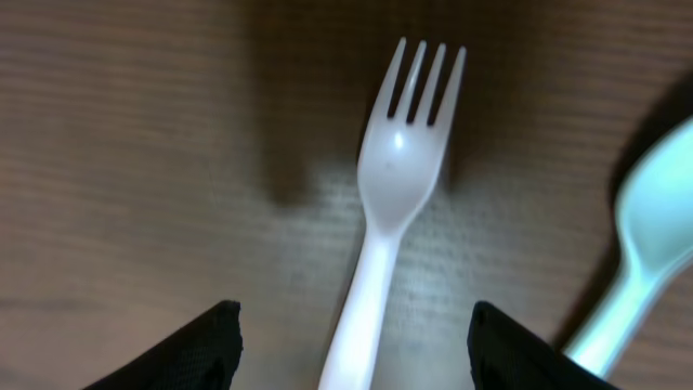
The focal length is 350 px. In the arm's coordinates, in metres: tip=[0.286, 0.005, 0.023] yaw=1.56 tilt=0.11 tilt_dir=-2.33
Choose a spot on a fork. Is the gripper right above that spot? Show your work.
Fork: at (403, 147)
Where the gripper would land: (355, 250)
Error right in the picture ≈ 0.015 m
Error up in the picture ≈ 0.040 m
Picture right, in the arm's axes = (cos(yaw), sin(yaw)) = (cos(1.56), sin(1.56)) = (0.011, 1.000)
Picture up, in the arm's axes = (-sin(yaw), cos(yaw)) = (-1.000, 0.011)
Move = error right × picture right + error up × picture up = 0.015 × (0.011, 1.000) + 0.040 × (-1.000, 0.011) = (-0.040, 0.015) m
New position = tip + move = (0.286, 0.005) + (-0.040, 0.015) = (0.246, 0.020) m
Distance to move = √((-0.040)² + 0.015²) = 0.043 m
Lined up (within 0.02 m)? 0.043 ≥ 0.02, so no
